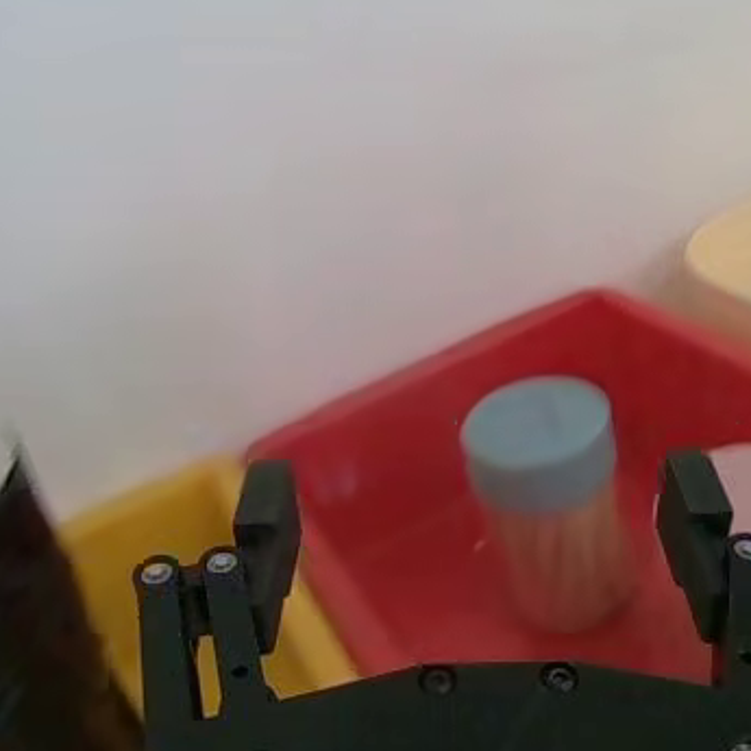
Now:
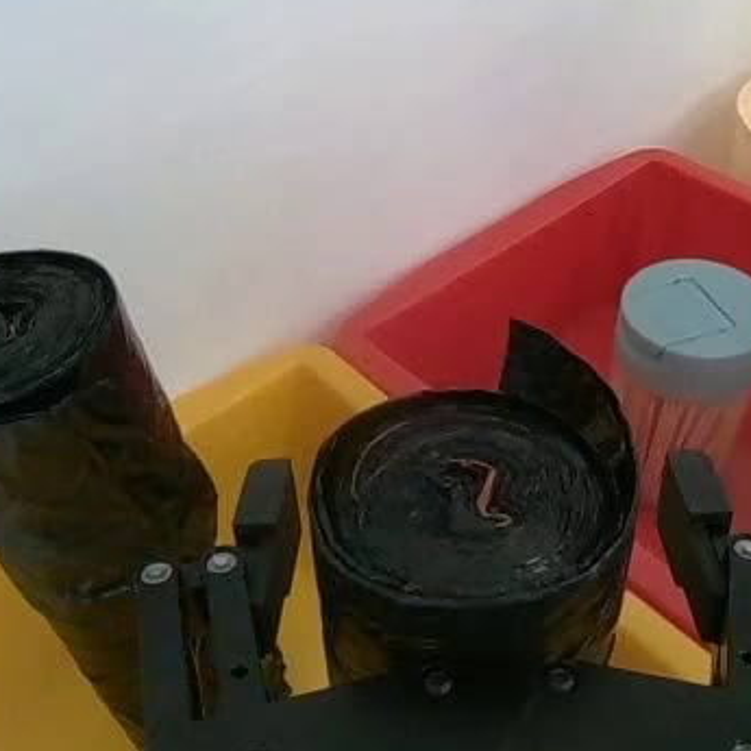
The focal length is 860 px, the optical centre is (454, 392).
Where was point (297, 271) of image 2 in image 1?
[199, 401]
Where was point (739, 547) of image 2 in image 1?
on the gripper
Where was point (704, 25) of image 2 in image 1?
[650, 173]
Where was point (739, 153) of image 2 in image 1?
[688, 288]
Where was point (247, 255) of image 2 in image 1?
[143, 386]
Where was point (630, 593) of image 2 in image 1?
hidden
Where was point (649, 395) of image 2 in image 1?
[489, 511]
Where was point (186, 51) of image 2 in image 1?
[60, 228]
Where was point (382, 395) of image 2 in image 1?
hidden
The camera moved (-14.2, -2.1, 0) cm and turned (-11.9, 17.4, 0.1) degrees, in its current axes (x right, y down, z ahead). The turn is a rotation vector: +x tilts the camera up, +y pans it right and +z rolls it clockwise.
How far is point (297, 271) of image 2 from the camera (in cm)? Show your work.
Same point in image 1: (199, 401)
Lens distortion: small
Without the rotation = (199, 401) rotated by (11.9, -17.4, -0.1) degrees = (-135, 206)
Shift in x = -135 - 297 = -432 px
Pixels from centre = -135 - 454 = -589 px
Depth = (focal length * move right - pixels from centre * move ahead) / shift = (860 * (-14.2) - (-589) * 0) / (-432) = (-12212 - 0) / (-432) = -12212 / (-432) = 28.3 cm
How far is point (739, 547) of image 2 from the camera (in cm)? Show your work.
Same point in image 1: it moves with the camera, so can't triangulate
Depth ~ 15.2 cm
